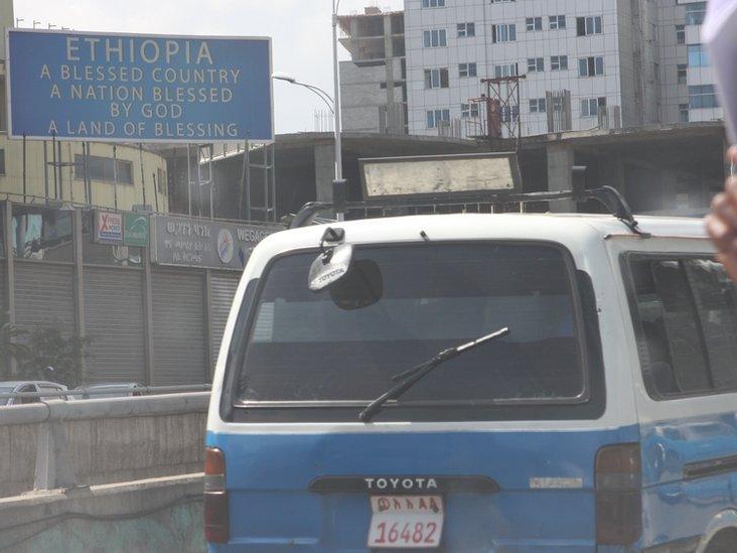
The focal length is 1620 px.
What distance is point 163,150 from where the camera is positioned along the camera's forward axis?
217 feet

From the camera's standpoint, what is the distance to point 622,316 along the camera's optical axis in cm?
537

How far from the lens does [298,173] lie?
66078mm

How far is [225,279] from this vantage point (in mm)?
45379

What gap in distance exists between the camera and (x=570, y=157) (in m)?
55.7

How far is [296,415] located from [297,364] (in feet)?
0.65

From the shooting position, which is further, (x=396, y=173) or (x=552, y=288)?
(x=396, y=173)

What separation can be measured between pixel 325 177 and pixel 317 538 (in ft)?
162

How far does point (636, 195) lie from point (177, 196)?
1919 cm

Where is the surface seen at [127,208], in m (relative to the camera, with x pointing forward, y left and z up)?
(61.56, 9.13, 2.59)

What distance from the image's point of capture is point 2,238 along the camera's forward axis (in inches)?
1436

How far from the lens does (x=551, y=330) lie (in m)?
5.37

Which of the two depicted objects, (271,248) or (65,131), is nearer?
(271,248)

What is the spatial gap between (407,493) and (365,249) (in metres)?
0.91

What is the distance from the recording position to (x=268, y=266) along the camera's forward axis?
5951 mm

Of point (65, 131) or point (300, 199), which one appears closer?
point (65, 131)

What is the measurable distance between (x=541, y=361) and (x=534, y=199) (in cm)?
125

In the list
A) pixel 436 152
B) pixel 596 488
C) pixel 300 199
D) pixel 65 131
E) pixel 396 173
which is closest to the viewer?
pixel 596 488

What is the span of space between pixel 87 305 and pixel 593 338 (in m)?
34.5

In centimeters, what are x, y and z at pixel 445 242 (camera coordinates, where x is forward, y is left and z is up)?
(562, -27, 12)

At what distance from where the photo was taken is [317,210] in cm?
666

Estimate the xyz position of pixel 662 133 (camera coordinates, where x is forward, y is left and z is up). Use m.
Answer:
(55.11, -10.06, 4.88)

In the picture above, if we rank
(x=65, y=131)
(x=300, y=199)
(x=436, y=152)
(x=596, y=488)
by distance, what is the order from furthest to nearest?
(x=300, y=199) > (x=436, y=152) > (x=65, y=131) > (x=596, y=488)
